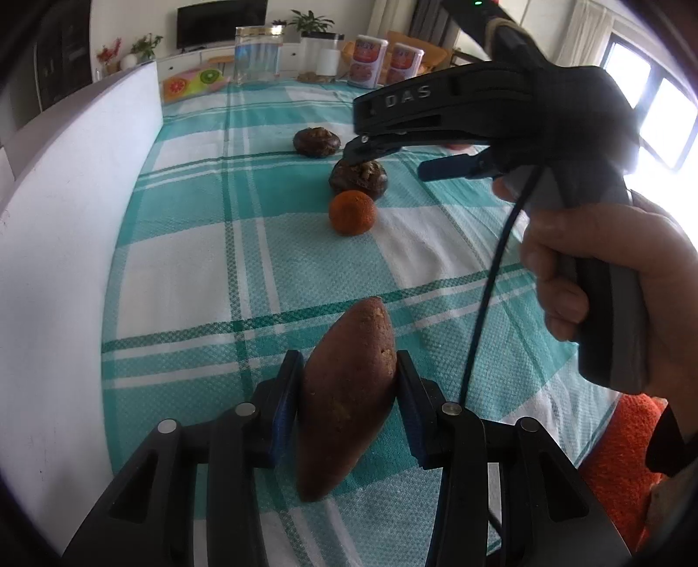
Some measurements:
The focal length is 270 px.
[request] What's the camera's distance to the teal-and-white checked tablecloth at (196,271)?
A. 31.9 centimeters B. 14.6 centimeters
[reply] B. 14.6 centimeters
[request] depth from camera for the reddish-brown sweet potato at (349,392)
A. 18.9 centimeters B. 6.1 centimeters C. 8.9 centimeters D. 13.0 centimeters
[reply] C. 8.9 centimeters
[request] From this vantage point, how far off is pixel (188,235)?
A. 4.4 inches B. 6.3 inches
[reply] B. 6.3 inches
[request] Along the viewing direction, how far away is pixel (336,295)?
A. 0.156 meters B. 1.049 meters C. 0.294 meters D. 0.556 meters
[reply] A. 0.156 meters
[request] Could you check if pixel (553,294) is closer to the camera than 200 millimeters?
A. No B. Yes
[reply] B. Yes
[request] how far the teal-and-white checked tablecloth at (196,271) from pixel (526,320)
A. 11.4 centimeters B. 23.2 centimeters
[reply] B. 23.2 centimeters
